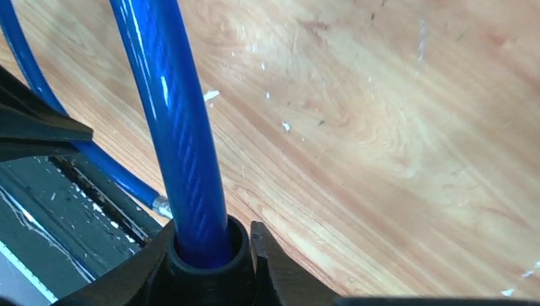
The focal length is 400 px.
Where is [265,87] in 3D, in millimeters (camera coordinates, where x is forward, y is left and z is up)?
(298, 4, 48)

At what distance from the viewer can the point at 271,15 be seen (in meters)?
0.289

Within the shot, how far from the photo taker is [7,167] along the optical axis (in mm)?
374

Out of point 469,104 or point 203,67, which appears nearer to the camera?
point 469,104

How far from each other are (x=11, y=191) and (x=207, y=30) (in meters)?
0.260

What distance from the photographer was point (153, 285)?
8.5 centimetres

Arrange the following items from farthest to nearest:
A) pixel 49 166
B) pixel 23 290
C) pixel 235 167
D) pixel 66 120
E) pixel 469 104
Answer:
pixel 23 290
pixel 49 166
pixel 235 167
pixel 469 104
pixel 66 120

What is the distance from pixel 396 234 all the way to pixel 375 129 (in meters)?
0.076

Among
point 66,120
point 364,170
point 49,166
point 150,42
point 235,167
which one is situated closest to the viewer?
point 150,42

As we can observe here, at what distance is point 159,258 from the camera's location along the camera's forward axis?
10.0 cm

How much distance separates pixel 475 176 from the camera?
27.2 cm

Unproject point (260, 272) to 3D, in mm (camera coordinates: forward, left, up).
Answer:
(100, 3, -30)

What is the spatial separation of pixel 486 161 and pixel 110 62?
29.1 centimetres

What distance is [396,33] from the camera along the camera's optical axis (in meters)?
0.271

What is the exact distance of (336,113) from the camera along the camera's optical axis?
0.288 metres

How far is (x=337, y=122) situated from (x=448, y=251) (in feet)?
0.390

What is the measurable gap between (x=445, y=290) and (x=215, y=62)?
0.236 metres

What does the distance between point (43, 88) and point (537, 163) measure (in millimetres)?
331

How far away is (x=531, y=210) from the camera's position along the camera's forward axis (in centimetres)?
26.7

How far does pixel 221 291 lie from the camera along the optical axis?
0.307 ft

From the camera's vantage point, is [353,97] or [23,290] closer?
[353,97]

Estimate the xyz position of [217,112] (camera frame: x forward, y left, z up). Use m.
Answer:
(0.310, 0.041, 0.031)

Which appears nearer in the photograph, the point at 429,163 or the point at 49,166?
the point at 429,163
